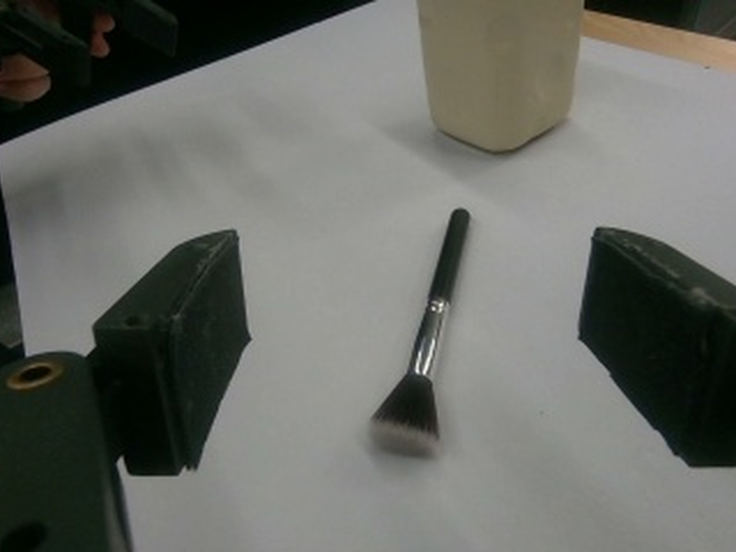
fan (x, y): can't see any fan
distance point (560, 90) to the brush at (426, 334): 20 cm
pixel of the cup: (497, 67)
